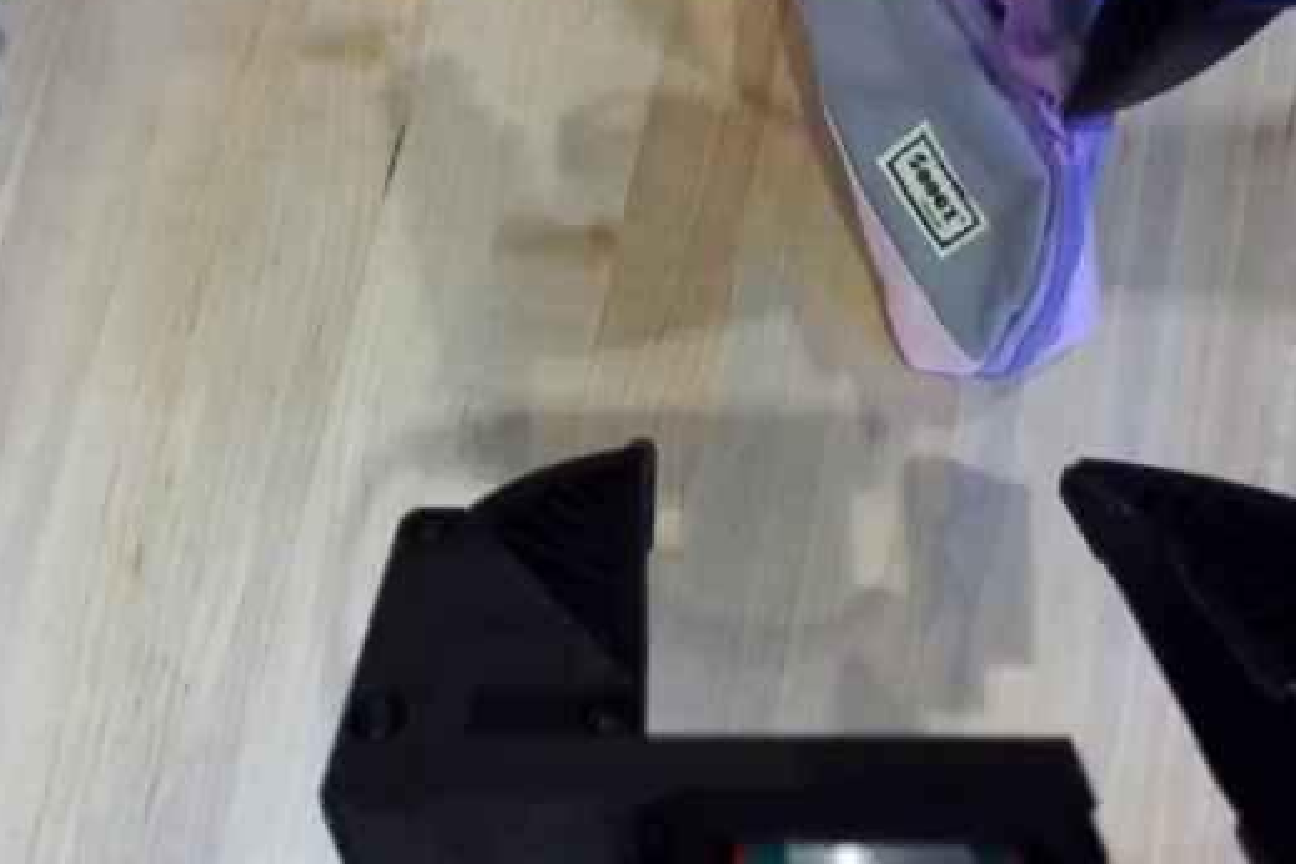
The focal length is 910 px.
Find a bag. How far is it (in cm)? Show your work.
Position in the image: (945, 43)
Opposite edges: (847, 177), (1105, 143)
Apparent size = √((1105 - 847)² + (177 - 143)²) = 260 px
Physical size ≈ 8.4 cm
Depth = focal length · physical size / apparent size = 910 · 8.4 / 260 = 29.4 cm
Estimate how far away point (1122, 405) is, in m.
0.338
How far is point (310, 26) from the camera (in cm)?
35.3
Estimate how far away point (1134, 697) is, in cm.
32.6
